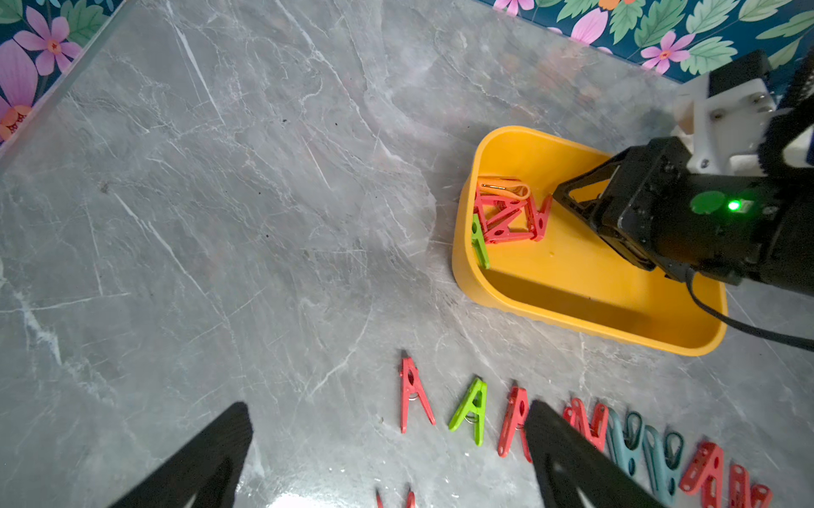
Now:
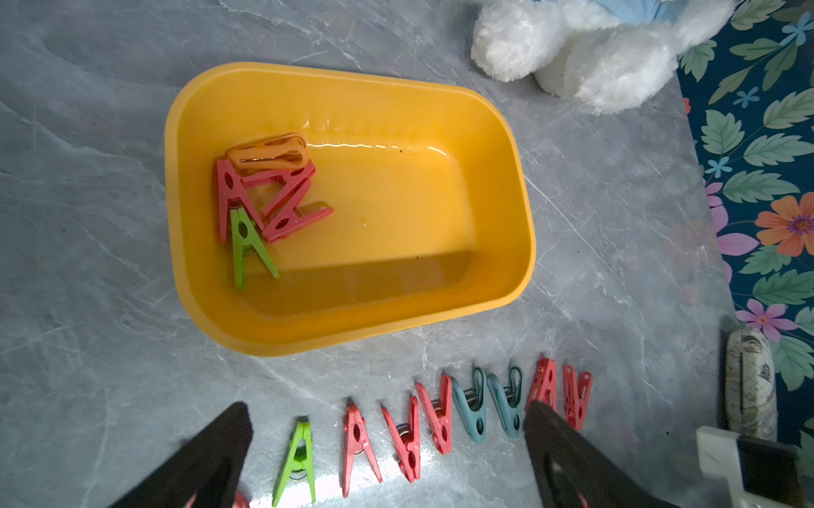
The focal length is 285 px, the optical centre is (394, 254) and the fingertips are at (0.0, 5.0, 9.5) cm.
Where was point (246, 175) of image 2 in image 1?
[481, 195]
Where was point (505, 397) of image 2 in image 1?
[663, 455]
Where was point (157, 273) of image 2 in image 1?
[414, 238]
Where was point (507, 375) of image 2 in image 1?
[663, 439]
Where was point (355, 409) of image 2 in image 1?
[523, 391]
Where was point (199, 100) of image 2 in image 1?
[489, 140]
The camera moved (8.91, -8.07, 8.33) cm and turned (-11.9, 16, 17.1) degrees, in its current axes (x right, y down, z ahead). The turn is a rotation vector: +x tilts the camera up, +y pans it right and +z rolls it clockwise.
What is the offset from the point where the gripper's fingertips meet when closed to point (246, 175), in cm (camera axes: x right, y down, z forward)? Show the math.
Match in image 1: (481, 195)
Lens distortion: small
Corrected for the turn = (481, 195) rotated by (11.9, -16, -17.1) degrees = (372, 121)
Shift in x = 372 - 246 = 126 px
Pixels from centre = 372 - 394 = -22 px
Depth = (focal length × move right - pixels from centre × move ahead) / shift = (285 × 8.91 - (-22) × 8.33) / 126 = (2539.35 - (-183.26)) / 126 = 2722.61 / 126 = 21.6 cm
Right of the camera ≈ -11.2 cm
Down from the camera ≈ -5.6 cm
From the fingertips = (right, down, depth) - fingertips = (-11.2, -5.6, 21.6) - (0.0, 5.0, 9.5) = (-11.2, -10.6, 12.1) cm
Between the fingers? no
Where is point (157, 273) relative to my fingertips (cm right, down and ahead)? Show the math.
Match in image 1: (414, 238)
Lens distortion: small
Corrected for the turn = (414, 238) rotated by (11.9, -16, -17.1) degrees = (318, 183)
Shift in x = 318 - 157 = 161 px
Pixels from centre = 318 - 394 = -76 px
Depth = (focal length × move right - pixels from centre × move ahead) / shift = (285 × 8.91 - (-76) × 8.33) / 161 = (2539.35 - (-633.08)) / 161 = 3172.43 / 161 = 19.7 cm
Right of the camera = (x - centre x) × depth / focal length = (157 - 394) × 19.7 / 285 = -16.4 cm
Down from the camera = (y - centre y) × depth / focal length = (273 - 254) × 19.7 / 285 = 1.3 cm
From the fingertips = (right, down, depth) - fingertips = (-16.4, 1.3, 19.7) - (0.0, 5.0, 9.5) = (-16.4, -3.7, 10.2) cm
Between the fingers? no
